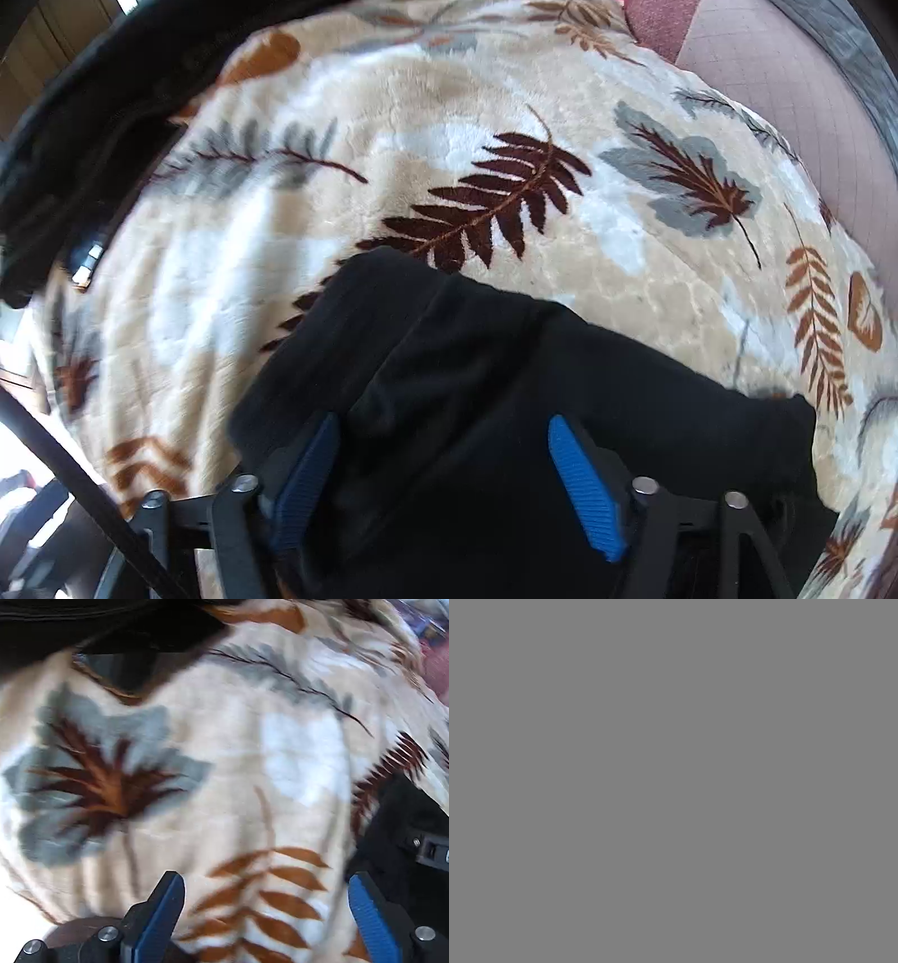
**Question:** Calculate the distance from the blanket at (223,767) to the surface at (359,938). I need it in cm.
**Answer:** 16.1 centimetres

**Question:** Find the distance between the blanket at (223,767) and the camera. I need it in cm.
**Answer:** 19.2 centimetres

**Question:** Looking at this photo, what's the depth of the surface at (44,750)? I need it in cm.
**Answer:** 16.4 centimetres

